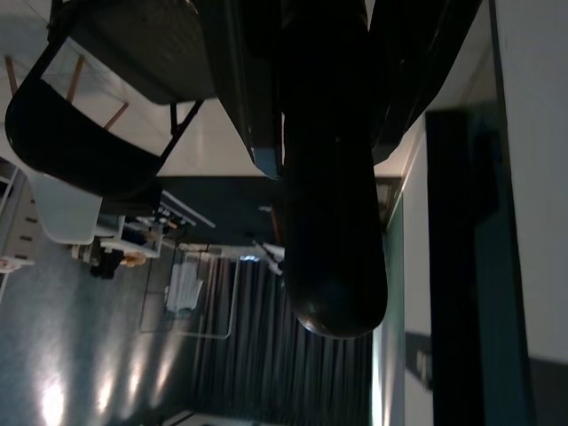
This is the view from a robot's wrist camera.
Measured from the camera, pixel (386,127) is 8.3 cm away.
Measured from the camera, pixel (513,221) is 69.9 cm away.
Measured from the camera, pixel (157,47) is 82.7 cm away.
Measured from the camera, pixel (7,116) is 73.6 cm away.
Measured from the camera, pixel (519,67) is 68.9 cm away.
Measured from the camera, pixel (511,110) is 71.8 cm away.
